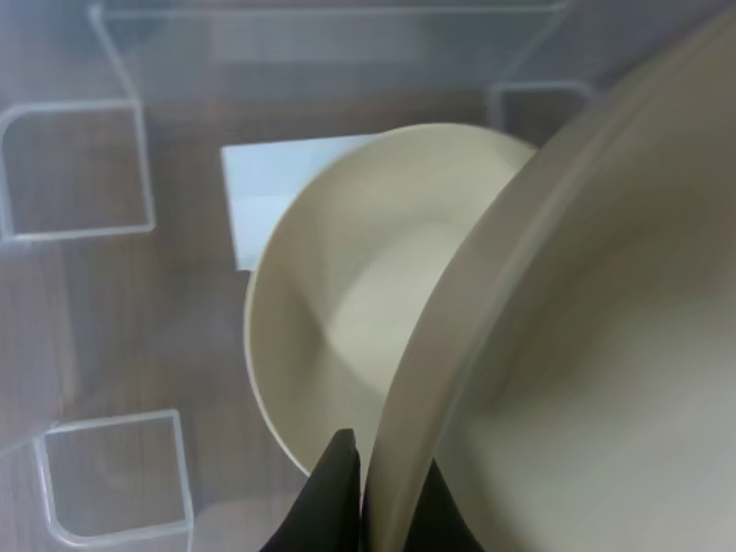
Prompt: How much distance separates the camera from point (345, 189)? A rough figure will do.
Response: 253 mm

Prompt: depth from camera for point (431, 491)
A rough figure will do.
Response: 68 mm

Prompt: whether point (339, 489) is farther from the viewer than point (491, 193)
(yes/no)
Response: no

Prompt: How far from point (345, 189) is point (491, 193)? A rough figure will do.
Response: 83 mm

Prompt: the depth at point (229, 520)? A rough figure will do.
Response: 293 mm

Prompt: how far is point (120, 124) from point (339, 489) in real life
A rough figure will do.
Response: 268 mm

